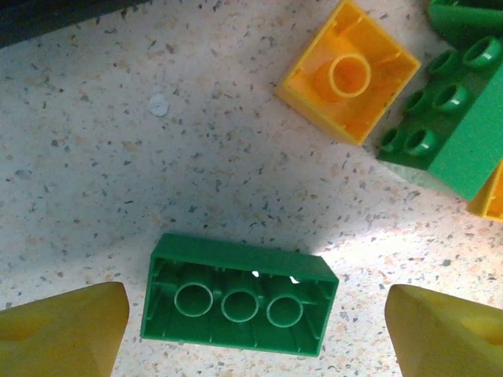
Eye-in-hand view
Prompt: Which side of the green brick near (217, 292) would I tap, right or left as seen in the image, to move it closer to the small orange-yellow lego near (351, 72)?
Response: left

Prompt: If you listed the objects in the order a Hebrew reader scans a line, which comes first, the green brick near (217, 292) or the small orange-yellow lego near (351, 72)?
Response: the small orange-yellow lego

